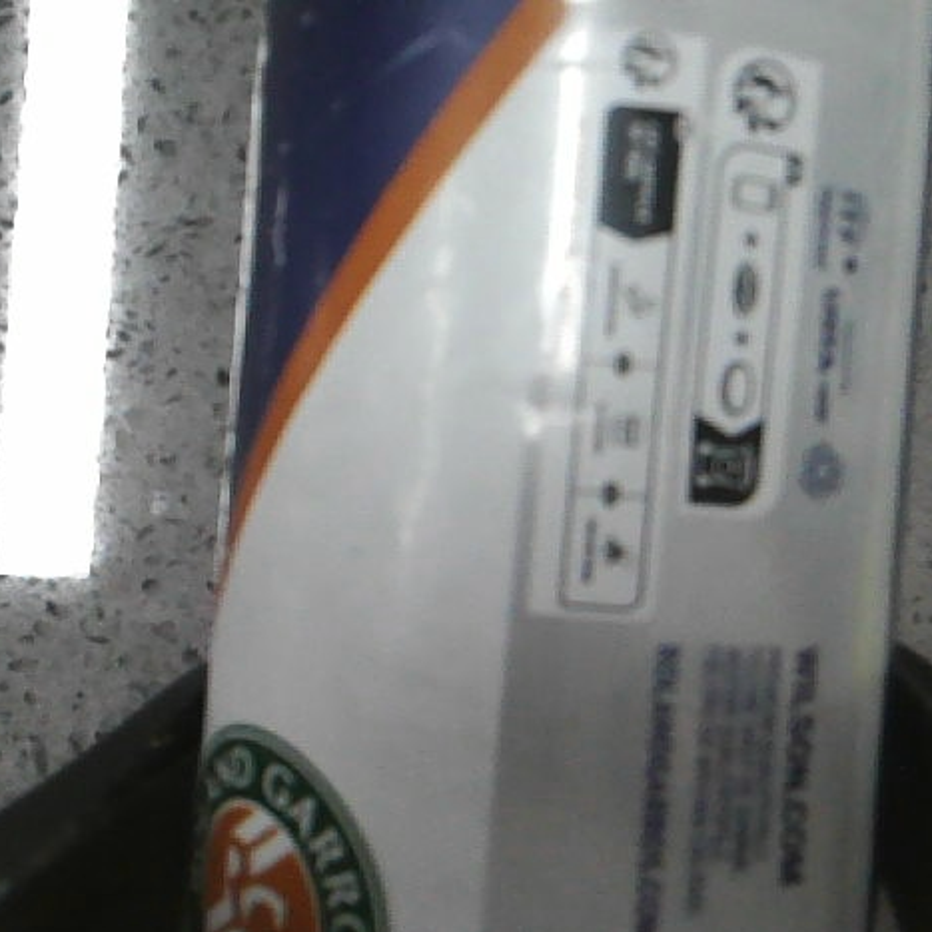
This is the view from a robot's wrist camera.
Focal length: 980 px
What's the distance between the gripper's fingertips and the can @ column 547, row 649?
4.6 cm.
